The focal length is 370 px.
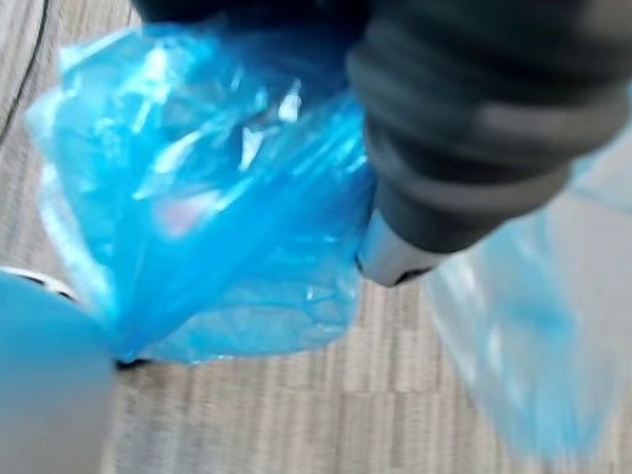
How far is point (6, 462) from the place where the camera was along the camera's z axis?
0.433 ft

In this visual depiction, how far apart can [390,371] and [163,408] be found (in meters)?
0.363

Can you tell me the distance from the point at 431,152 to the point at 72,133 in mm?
104

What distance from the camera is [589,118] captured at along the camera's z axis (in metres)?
0.063

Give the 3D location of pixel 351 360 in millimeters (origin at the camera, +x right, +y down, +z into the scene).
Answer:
(60, 207, 616)

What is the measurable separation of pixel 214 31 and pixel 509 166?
0.274ft

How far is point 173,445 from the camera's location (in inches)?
20.07

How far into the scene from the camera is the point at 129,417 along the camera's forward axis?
0.497 m

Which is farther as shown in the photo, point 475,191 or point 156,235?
point 156,235

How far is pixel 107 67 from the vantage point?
0.109 m

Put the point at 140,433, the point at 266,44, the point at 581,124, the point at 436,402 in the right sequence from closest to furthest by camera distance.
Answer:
the point at 581,124, the point at 266,44, the point at 140,433, the point at 436,402

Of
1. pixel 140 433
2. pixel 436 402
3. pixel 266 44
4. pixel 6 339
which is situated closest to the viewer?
pixel 266 44

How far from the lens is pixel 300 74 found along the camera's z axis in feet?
0.341

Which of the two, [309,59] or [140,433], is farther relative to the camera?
[140,433]

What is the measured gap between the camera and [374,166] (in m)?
0.082

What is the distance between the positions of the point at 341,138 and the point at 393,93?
3.6 centimetres

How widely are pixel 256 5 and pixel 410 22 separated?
0.052 m

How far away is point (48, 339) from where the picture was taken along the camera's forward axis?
0.452 feet

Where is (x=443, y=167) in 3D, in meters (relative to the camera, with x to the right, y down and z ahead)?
(0.025, -0.014, 0.072)

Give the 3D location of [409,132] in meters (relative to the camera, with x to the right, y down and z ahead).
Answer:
(0.018, -0.020, 0.071)

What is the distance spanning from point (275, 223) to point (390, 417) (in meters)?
0.621

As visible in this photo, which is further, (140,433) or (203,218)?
(140,433)

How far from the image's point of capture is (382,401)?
0.627 metres
